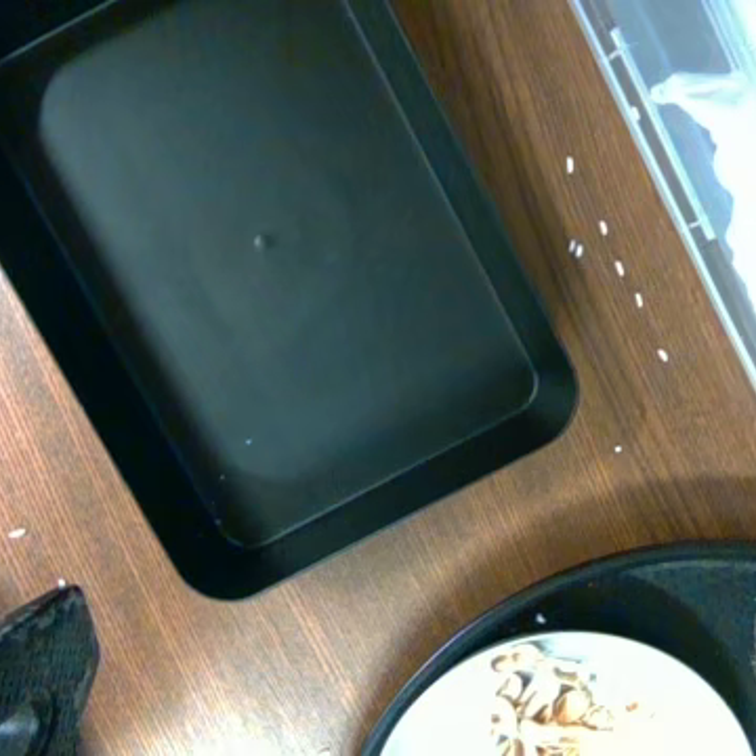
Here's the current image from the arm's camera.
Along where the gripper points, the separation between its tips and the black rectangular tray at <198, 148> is 25 cm.
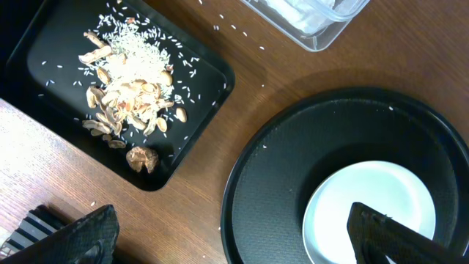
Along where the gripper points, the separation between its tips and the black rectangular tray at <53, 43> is 25 cm.
